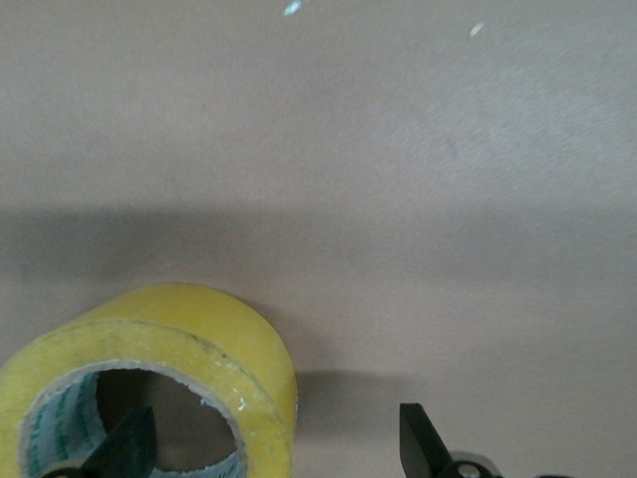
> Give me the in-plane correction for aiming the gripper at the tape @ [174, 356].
The alignment correction needed for the tape @ [174, 356] in the tool frame is 0.029 meters to the left and 0.035 meters up.
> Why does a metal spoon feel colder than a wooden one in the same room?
Metal conducts heat away from your hand faster than wood does.
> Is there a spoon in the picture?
No, there isn't.
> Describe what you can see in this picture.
A yellow roll of tape sits on a plain brownish-grey surface at the lower left, with dark gripper parts showing along the bottom edge.
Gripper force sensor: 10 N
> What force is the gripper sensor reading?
The gripper force sensor reads 10 N.
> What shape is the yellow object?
A thick ring
